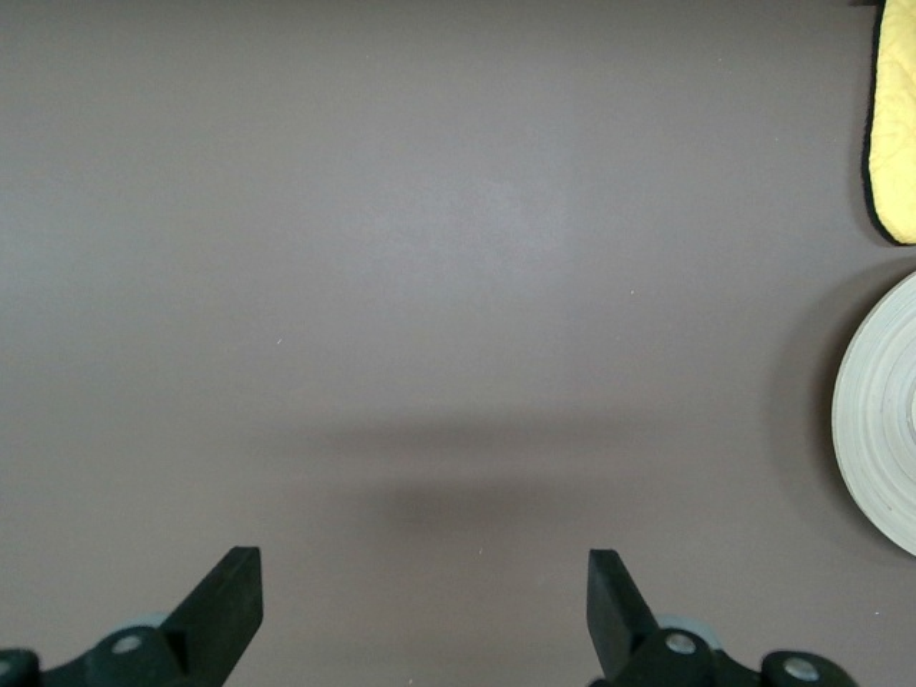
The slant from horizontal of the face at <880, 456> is 16 deg.
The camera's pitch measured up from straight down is 4 deg.
